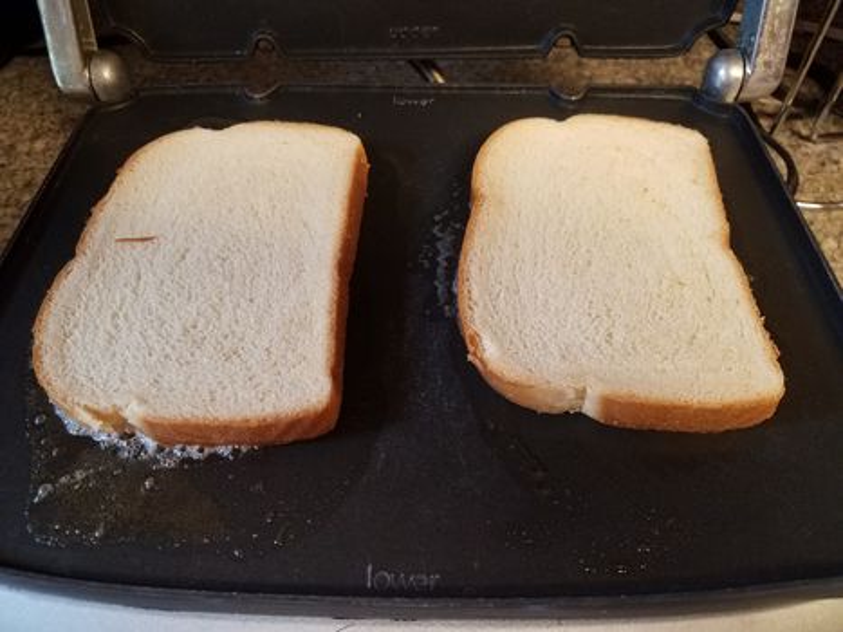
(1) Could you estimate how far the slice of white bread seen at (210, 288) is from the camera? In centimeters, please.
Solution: 40.0 centimetres
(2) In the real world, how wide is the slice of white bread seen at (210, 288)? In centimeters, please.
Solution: 10.4 centimetres
